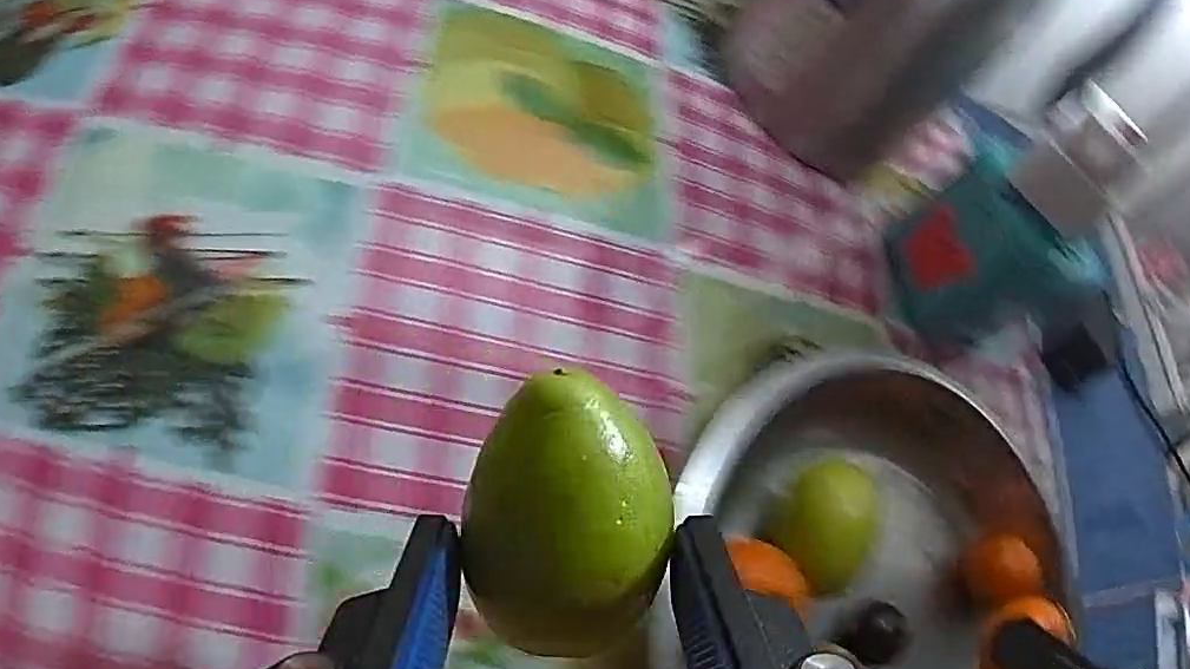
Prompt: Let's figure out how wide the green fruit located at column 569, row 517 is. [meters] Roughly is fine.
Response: 0.03 m

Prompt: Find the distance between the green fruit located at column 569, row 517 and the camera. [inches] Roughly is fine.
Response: 4 in

